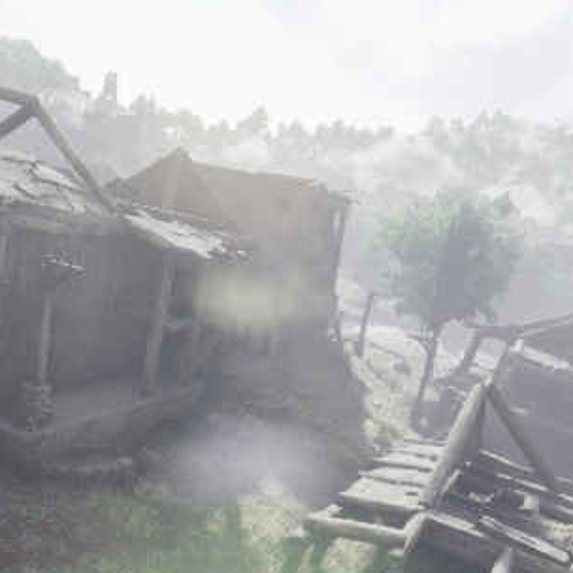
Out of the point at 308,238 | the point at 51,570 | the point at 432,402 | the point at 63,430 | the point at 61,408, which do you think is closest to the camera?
the point at 51,570

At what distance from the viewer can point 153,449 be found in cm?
1937

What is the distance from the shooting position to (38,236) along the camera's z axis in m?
17.7

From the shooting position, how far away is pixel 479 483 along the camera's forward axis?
19071 millimetres

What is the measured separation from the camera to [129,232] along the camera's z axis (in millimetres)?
21176

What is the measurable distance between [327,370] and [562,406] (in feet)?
41.2

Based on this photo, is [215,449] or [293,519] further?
[215,449]

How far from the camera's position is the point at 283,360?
95.0 feet

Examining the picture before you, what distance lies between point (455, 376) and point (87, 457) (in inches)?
780

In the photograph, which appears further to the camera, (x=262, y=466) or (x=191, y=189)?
(x=191, y=189)

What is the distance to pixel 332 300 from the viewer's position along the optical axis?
39.9m

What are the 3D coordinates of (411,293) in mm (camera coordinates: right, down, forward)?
(8540, 724, 42534)

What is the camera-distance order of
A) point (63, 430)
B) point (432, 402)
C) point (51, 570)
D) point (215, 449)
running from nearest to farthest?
1. point (51, 570)
2. point (63, 430)
3. point (215, 449)
4. point (432, 402)

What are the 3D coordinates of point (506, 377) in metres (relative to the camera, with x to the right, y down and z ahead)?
(10.69, 4.64, 29.86)

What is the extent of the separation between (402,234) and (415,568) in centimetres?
2885

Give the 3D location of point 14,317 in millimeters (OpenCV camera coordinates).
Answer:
(-8011, 970, 17294)

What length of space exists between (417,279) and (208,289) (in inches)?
776

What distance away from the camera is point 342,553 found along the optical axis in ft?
58.0

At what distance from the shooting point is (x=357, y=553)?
58.5 ft

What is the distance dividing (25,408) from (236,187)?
21.0m

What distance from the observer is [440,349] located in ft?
236

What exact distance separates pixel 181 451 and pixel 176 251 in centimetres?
681

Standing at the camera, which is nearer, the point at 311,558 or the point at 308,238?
the point at 311,558
